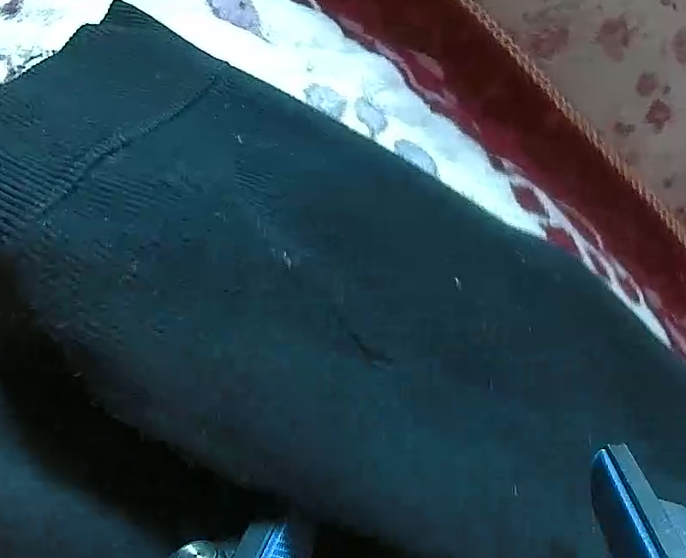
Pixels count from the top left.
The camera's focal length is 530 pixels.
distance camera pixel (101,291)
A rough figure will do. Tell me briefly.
Roughly 4 inches.

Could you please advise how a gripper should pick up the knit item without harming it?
Pinch a fold of the fabric gently and lift it slowly so the knit doesn't snag or stretch.

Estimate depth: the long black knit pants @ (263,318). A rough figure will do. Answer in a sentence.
Its depth is about 4 inches.

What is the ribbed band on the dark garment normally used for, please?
It normally helps the garment's edge fit snugly against the body.

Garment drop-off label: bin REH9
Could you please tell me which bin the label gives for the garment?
Bin REH9

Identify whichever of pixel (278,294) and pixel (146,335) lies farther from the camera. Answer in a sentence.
Pixel (278,294) is farther.

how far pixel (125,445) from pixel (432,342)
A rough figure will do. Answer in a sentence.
It's about 3 inches.

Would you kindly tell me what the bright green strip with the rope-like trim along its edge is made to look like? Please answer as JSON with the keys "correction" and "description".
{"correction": "The strip is dark red, not bright green.", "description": "It looks like a fabric border with a twisted, rope-like trim."}

